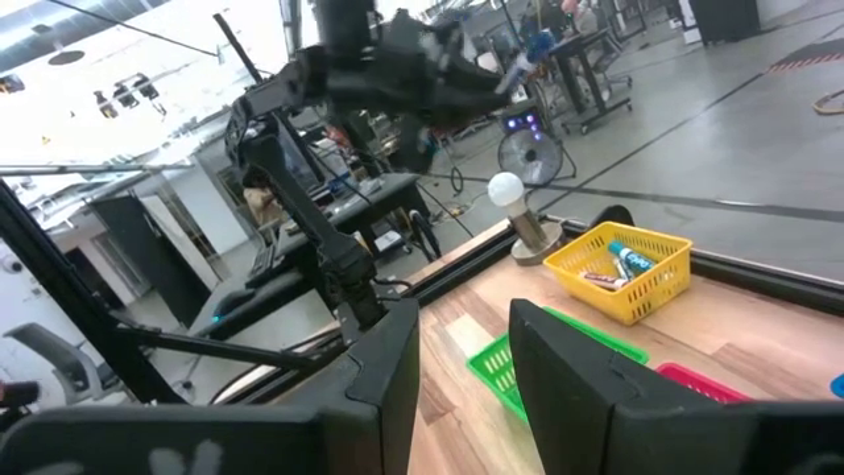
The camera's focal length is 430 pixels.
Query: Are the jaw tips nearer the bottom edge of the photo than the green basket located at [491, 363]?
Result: No.
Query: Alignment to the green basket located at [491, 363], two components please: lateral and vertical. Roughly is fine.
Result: 2 inches to the right and 9 inches down should do it.
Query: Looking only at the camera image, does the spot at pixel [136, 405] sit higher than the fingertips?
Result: No.
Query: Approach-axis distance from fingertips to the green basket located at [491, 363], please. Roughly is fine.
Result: Still 12 inches.
